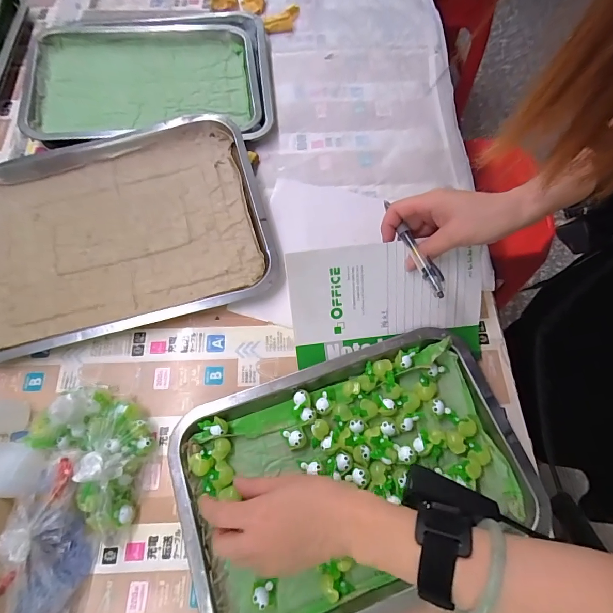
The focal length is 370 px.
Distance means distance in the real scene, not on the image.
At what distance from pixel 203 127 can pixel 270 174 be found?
10.7 cm

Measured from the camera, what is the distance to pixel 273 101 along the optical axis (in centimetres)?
55.1

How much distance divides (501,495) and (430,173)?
1.266 feet

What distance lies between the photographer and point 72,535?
321mm

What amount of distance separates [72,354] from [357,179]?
0.407 meters

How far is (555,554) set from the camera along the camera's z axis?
0.779 ft

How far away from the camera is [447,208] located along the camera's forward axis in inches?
13.18

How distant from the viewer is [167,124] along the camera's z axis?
486mm

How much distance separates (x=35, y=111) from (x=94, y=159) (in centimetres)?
11.7

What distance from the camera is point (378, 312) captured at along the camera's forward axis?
0.392m

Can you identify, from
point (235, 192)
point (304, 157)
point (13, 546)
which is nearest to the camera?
point (13, 546)

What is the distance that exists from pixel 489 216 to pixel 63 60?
642mm

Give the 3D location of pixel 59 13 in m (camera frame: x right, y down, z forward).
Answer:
(-0.429, -0.509, 0.644)

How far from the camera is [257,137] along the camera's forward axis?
0.516 meters

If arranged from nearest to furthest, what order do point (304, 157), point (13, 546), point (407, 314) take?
point (13, 546), point (407, 314), point (304, 157)

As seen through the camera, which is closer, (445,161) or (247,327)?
(247,327)

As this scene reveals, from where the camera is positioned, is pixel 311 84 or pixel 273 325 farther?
pixel 311 84

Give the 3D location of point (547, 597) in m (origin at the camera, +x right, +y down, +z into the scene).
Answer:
(0.136, 0.165, 0.213)

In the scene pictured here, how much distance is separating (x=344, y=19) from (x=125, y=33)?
0.355 metres

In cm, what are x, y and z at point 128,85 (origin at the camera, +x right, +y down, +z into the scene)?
(-25.9, -32.0, 54.0)

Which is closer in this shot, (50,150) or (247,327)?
(247,327)

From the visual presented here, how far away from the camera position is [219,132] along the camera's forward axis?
19.59 inches

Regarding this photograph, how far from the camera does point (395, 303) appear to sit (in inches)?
15.32
